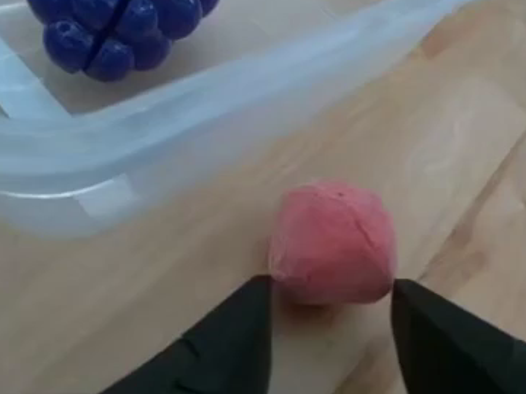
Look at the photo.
the bumpy purple berry at (66, 37) alignment move from the tool axis = Left: 64 millimeters and up: 58 millimeters
the purple grape-like toy fruit at (118, 5) alignment move from the tool axis = Left: 50 millimeters and up: 65 millimeters
forward reach from the jaw tips to the purple grape-like toy fruit at (118, 5) = 23 millimeters
